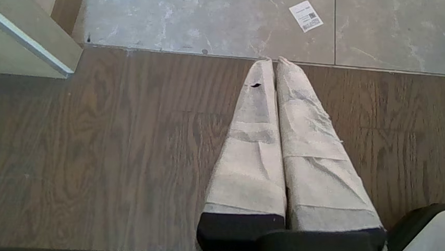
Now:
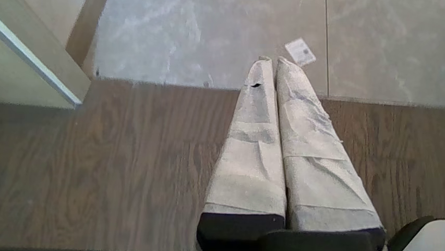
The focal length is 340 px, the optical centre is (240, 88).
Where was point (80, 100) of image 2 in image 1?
[72, 70]
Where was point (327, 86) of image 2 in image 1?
[334, 53]
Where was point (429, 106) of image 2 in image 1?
[441, 75]
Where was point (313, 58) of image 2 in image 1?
[320, 23]
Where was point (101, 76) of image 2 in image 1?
[93, 43]
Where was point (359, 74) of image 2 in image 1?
[369, 40]
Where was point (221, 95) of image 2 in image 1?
[221, 64]
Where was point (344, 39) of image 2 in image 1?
[354, 1]
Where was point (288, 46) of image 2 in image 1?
[292, 9]
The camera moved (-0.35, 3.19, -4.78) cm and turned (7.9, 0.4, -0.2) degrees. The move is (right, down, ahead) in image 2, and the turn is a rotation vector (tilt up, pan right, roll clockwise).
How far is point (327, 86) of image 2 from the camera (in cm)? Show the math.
In image 1: (334, 53)
Lens distortion: small
Corrected for the turn = (334, 53) rotated by (-7.9, -0.4, 0.2) degrees = (331, 100)
Shift in y = 100 - 86 = 14 px
Pixels from centre = 100 - 88 = 12 px
Depth = (focal length * move down - pixels from centre * move ahead) / shift = (340 * 3.19 - 12 * (-4.78)) / 14 = (1084.6 - (-57.36)) / 14 = 1141.96 / 14 = 81.6 cm
